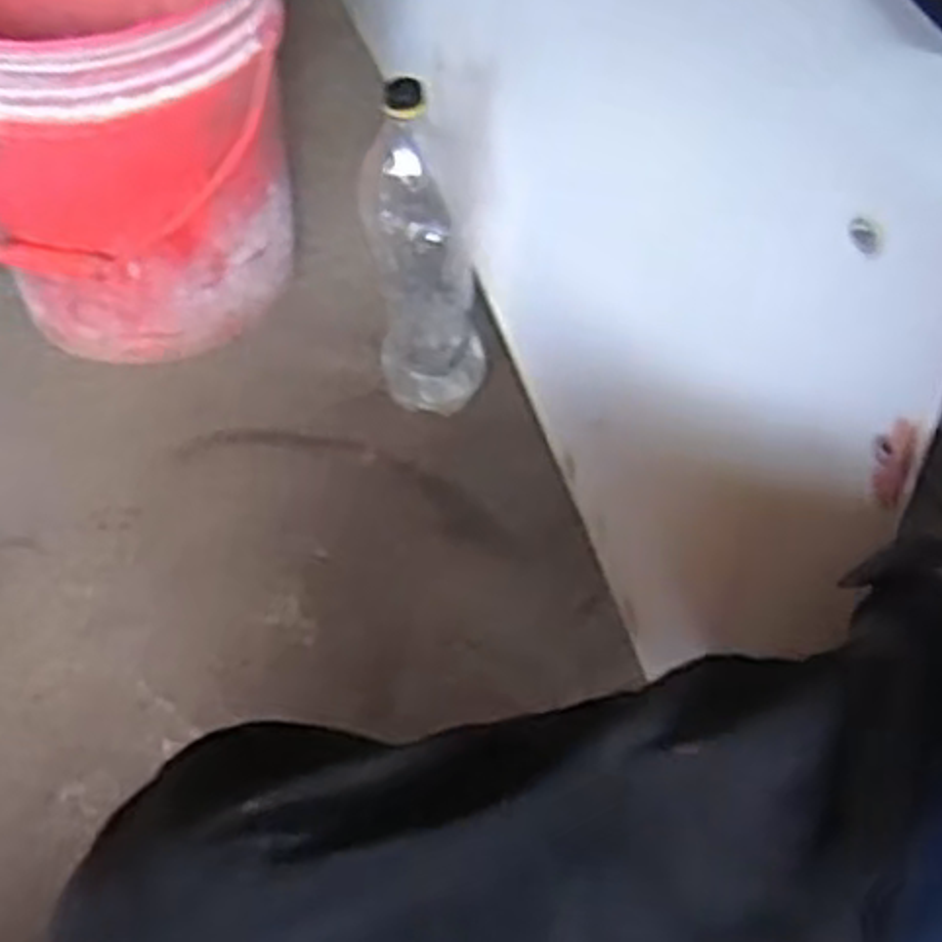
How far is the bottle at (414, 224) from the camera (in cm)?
104.4
